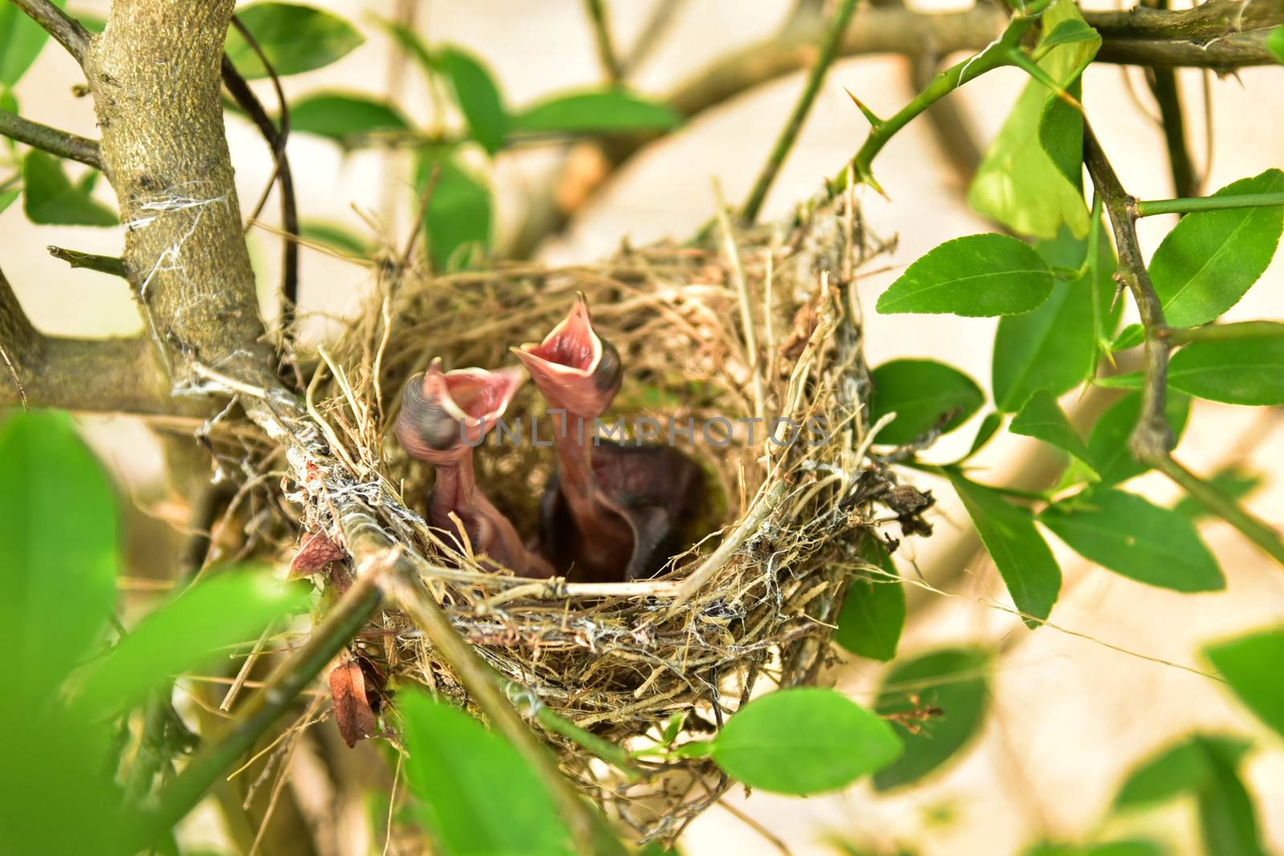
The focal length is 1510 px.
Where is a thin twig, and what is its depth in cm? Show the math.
Location: (279, 171)
Edge pixels: (235, 19), (286, 335)
Span in pixels = √((286 − 235)² + (335 − 19)²) = 320 px
Actual span ≈ 5.4 cm
Depth = focal length × actual span / span in pixels = 1510 × 5.4 / 320 = 25.5 cm
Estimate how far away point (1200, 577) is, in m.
0.246
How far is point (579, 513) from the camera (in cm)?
30.6
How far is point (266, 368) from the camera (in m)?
0.242
